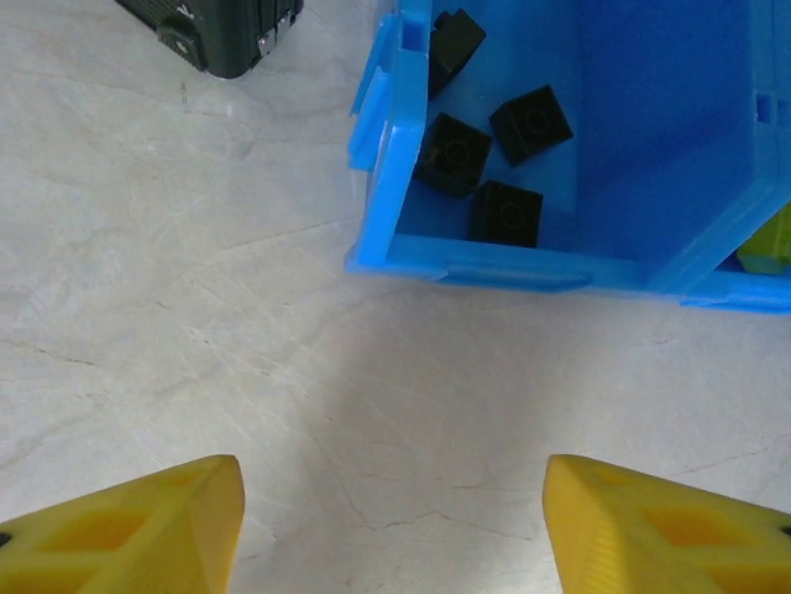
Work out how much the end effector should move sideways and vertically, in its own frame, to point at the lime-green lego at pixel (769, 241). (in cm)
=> It's 22 cm right and 2 cm down in the gripper's frame.
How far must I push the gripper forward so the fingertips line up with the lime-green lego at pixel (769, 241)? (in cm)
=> 20 cm more.
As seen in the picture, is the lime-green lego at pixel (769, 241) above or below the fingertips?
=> The lime-green lego at pixel (769, 241) appears above the fingertips in the picture.
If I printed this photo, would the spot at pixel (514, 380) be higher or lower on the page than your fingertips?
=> The spot at pixel (514, 380) is higher in the photo.
